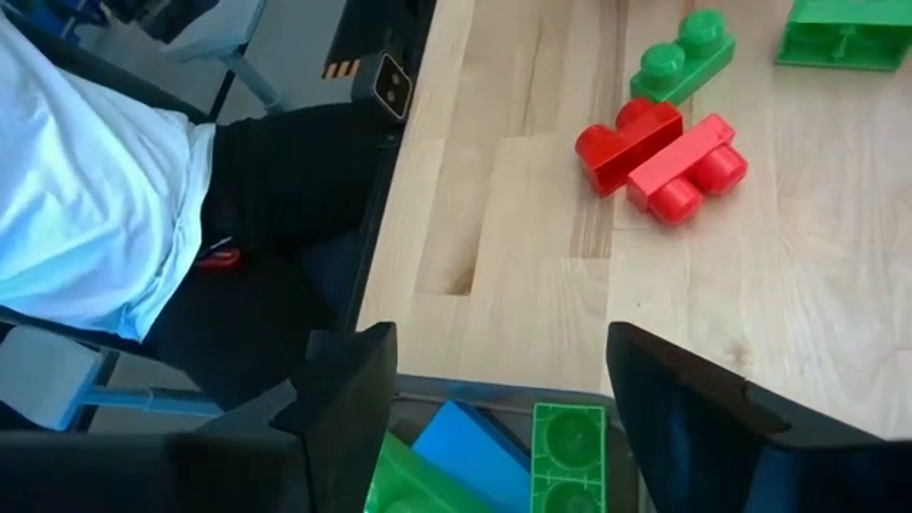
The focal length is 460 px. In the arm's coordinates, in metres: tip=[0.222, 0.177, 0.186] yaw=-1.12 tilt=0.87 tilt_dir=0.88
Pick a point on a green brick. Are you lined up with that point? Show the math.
Green brick: at (679, 64)
Where the gripper would land if lowered straight down: (623, 409)
Gap right in the image ≈ 0.067 m
Gap up in the image ≈ 0.203 m
Image right, in the arm's axes = (cos(yaw), sin(yaw)) = (cos(-1.12), sin(-1.12)) = (0.436, -0.900)
Image up, in the arm's axes = (-sin(yaw), cos(yaw)) = (0.900, 0.436)
Move = gap right × image right + gap up × image up = 0.067 × (0.436, -0.900) + 0.203 × (0.900, 0.436) = (0.212, 0.028) m
Goal = tip + move = (0.222, 0.177) + (0.212, 0.028) = (0.434, 0.205) m
Length of the move = √(0.212² + 0.028²) = 0.214 m
Lined up (within 0.02 m)? 0.214 ≥ 0.02, so no
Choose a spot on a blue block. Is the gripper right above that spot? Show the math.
Blue block: at (463, 443)
Where the gripper would land if lowered straight down: (623, 409)
Gap right in the image ≈ -0.082 m
Gap up in the image ≈ -0.018 m
Image right, in the arm's axes = (cos(yaw), sin(yaw)) = (cos(-1.12), sin(-1.12)) = (0.436, -0.900)
Image up, in the arm's axes = (-sin(yaw), cos(yaw)) = (0.900, 0.436)
Move = gap right × image right + gap up × image up = -0.082 × (0.436, -0.900) + (-0.018) × (0.900, 0.436) = (-0.052, 0.066) m
Goal = tip + move = (0.222, 0.177) + (-0.052, 0.066) = (0.170, 0.243) m
Length of the move = √((-0.052)² + 0.066²) = 0.084 m
Lined up (within 0.02 m)? 0.084 ≥ 0.02, so no
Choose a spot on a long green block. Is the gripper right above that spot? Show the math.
Long green block: at (844, 33)
Where the gripper would land if lowered straight down: (623, 409)
Gap right in the image ≈ 0.155 m
Gap up in the image ≈ 0.201 m
Image right, in the arm's axes = (cos(yaw), sin(yaw)) = (cos(-1.12), sin(-1.12)) = (0.436, -0.900)
Image up, in the arm's axes = (-sin(yaw), cos(yaw)) = (0.900, 0.436)
Move = gap right × image right + gap up × image up = 0.155 × (0.436, -0.900) + 0.201 × (0.900, 0.436) = (0.248, -0.052) m
Goal = tip + move = (0.222, 0.177) + (0.248, -0.052) = (0.470, 0.125) m
Length of the move = √(0.248² + (-0.052)²) = 0.253 m
Lined up (within 0.02 m)? 0.253 ≥ 0.02, so no
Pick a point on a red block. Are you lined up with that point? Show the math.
Red block: at (613, 151)
Where the gripper would land if lowered straight down: (623, 409)
Gap right in the image ≈ 0.020 m (measured in the arm's xy plane; from this camera angle, the point appears left of the landing spot)
Gap up in the image ≈ 0.151 m
Image right, in the arm's axes = (cos(yaw), sin(yaw)) = (cos(-1.12), sin(-1.12)) = (0.436, -0.900)
Image up, in the arm's axes = (-sin(yaw), cos(yaw)) = (0.900, 0.436)
Move = gap right × image right + gap up × image up = 0.020 × (0.436, -0.900) + 0.151 × (0.900, 0.436) = (0.145, 0.048) m
Goal = tip + move = (0.222, 0.177) + (0.145, 0.048) = (0.367, 0.225) m
Length of the move = √(0.145² + 0.048²) = 0.153 m
Lined up (within 0.02 m)? 0.153 ≥ 0.02, so no
